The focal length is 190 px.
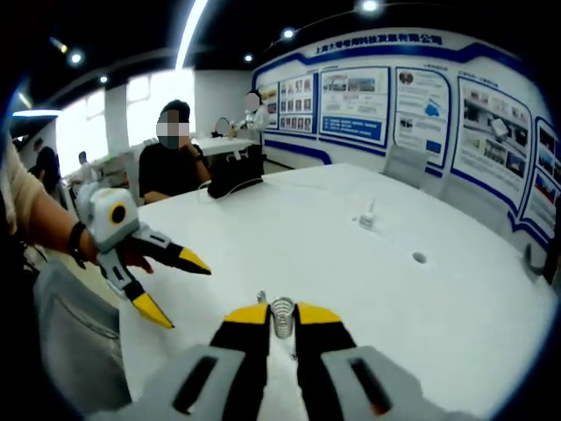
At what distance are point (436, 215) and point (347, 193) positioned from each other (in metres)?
0.379

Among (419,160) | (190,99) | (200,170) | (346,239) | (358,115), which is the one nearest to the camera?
(346,239)

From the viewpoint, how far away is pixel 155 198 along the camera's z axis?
827 mm

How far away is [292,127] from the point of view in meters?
3.256

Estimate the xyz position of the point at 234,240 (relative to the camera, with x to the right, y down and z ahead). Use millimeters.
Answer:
(-110, 54, 400)

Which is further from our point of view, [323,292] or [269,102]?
[269,102]

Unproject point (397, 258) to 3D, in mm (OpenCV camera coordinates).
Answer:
(253, 92, 345)

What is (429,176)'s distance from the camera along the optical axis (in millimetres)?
1520

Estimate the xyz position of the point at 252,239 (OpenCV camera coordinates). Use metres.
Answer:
(-0.070, 0.052, 0.404)

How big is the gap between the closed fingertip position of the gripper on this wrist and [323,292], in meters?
0.178

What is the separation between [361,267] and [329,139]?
2.697 meters

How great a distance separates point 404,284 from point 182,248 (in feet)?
1.253

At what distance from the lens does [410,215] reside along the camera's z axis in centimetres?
52.3

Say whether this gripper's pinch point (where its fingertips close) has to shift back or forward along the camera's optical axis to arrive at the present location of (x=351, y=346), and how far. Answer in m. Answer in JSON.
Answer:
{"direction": "back", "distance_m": 0.067}

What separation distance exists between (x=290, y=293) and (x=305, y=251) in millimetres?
114

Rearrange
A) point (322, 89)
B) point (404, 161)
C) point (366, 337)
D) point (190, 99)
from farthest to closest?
point (190, 99) → point (322, 89) → point (404, 161) → point (366, 337)

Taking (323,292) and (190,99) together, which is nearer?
(323,292)

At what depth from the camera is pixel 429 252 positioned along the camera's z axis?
13.85 inches

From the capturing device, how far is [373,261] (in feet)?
1.116

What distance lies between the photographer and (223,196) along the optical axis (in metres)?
0.614

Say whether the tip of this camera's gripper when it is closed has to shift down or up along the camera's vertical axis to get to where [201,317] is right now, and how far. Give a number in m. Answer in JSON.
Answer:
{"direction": "down", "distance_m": 0.091}

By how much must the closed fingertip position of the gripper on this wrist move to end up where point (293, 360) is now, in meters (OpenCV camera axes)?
(0.008, 0.120, 0.054)

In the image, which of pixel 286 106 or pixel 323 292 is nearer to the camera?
pixel 323 292

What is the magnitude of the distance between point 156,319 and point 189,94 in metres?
4.803

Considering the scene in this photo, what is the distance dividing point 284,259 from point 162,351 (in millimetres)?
276

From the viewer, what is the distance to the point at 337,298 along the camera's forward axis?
0.879 feet

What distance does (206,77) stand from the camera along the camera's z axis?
3247 millimetres
